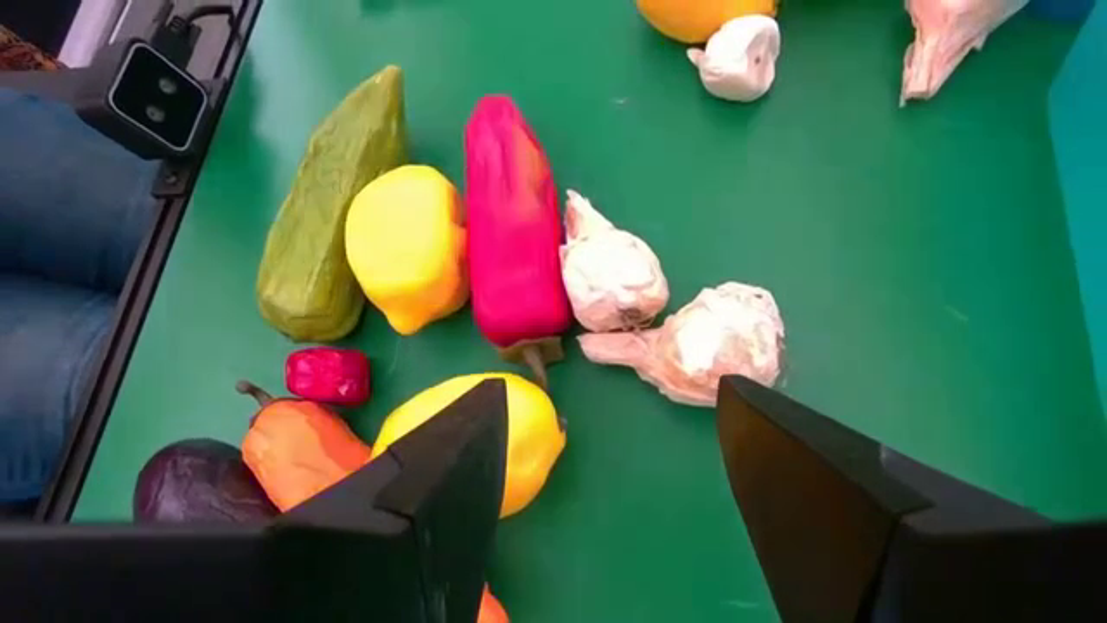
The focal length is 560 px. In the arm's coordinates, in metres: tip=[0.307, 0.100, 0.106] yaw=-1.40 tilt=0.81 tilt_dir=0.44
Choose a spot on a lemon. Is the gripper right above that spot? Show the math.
Lemon: pixel (407, 244)
Spot straight below the gripper: (658, 476)
Gap right in the image ≈ -0.083 m
Gap up in the image ≈ 0.080 m
Image right, in the arm's axes = (cos(yaw), sin(yaw)) = (cos(-1.40), sin(-1.40)) = (0.170, -0.985)
Image up, in the arm's axes = (-sin(yaw), cos(yaw)) = (0.985, 0.170)
Move = gap right × image right + gap up × image up = -0.083 × (0.170, -0.985) + 0.080 × (0.985, 0.170) = (0.065, 0.095) m
New position = tip + move = (0.307, 0.100) + (0.065, 0.095) = (0.372, 0.195) m
Distance to move = √(0.065² + 0.095²) = 0.115 m
Lined up (within 0.02 m)? 0.115 ≥ 0.02, so no
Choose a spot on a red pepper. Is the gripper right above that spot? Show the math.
Red pepper: pixel (511, 215)
Spot straight below the gripper: (658, 476)
Gap right in the image ≈ -0.044 m
Gap up in the image ≈ 0.092 m
Image right, in the arm's axes = (cos(yaw), sin(yaw)) = (cos(-1.40), sin(-1.40)) = (0.170, -0.985)
Image up, in the arm's axes = (-sin(yaw), cos(yaw)) = (0.985, 0.170)
Move = gap right × image right + gap up × image up = -0.044 × (0.170, -0.985) + 0.092 × (0.985, 0.170) = (0.083, 0.059) m
New position = tip + move = (0.307, 0.100) + (0.083, 0.059) = (0.390, 0.159) m
Distance to move = √(0.083² + 0.059²) = 0.102 m
Lined up (within 0.02 m)? 0.102 ≥ 0.02, so no
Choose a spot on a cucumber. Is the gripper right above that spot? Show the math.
Cucumber: pixel (320, 208)
Spot straight below the gripper: (658, 476)
Gap right in the image ≈ -0.127 m
Gap up in the image ≈ 0.106 m
Image right, in the arm's axes = (cos(yaw), sin(yaw)) = (cos(-1.40), sin(-1.40)) = (0.170, -0.985)
Image up, in the arm's axes = (-sin(yaw), cos(yaw)) = (0.985, 0.170)
Move = gap right × image right + gap up × image up = -0.127 × (0.170, -0.985) + 0.106 × (0.985, 0.170) = (0.083, 0.143) m
New position = tip + move = (0.307, 0.100) + (0.083, 0.143) = (0.390, 0.243) m
Distance to move = √(0.083² + 0.143²) = 0.165 m
Lined up (within 0.02 m)? 0.165 ≥ 0.02, so no
